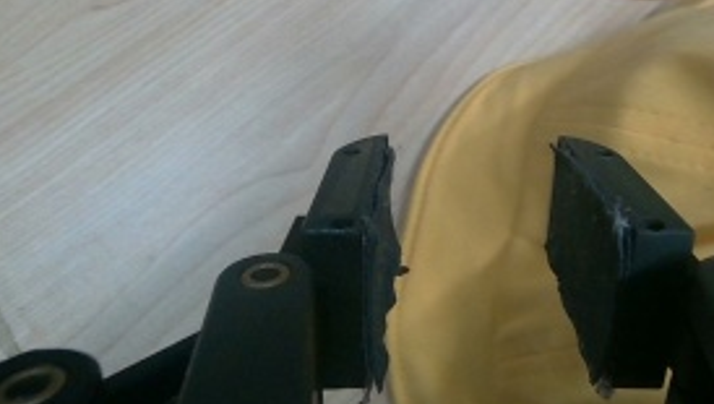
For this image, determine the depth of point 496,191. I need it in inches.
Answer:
~7.9 inches.
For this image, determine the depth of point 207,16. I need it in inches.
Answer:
~9.4 inches.
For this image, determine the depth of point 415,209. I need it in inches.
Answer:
~8.4 inches.
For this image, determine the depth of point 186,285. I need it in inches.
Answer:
~8.6 inches.
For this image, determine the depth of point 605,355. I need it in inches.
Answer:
~3.0 inches.
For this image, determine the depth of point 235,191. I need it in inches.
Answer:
~8.8 inches.
